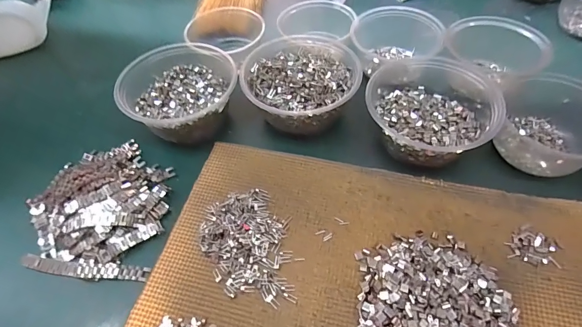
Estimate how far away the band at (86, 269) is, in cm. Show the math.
Edges: (21, 262), (149, 276)
Actual span ≈ 12.2 cm
Span in the image = √((149 − 21)² + (276 − 262)²) = 129 px
Focal length ≈ 360 px
Distance from the camera = focal length × actual span ÷ span in the image = 360 × 12.2 ÷ 129 = 34.0 cm
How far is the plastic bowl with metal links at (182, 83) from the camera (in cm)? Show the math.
Edges: (113, 90), (233, 90)
Actual span ≈ 14.5 cm
Span in the image = 233 − 113 = 120 px
Distance from the camera = focal length × actual span ÷ span in the image = 360 × 14.5 ÷ 120 = 43.5 cm
